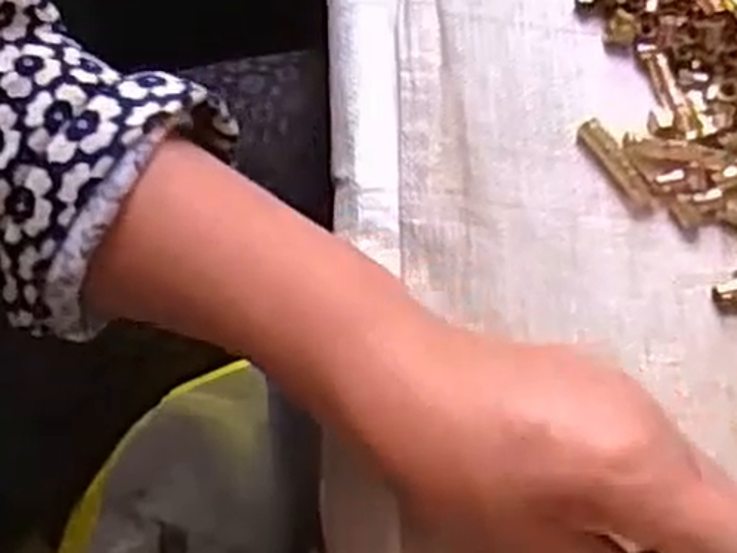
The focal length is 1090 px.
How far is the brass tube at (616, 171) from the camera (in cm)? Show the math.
Edges: (582, 123), (654, 210)
True span ≈ 4.3 cm
Span in pixels = √((654 − 582)² + (210 − 123)²) = 113 px
Distance from the camera = focal length × true span ÷ span in pixels = 1090 × 4.3 ÷ 113 = 41.5 cm
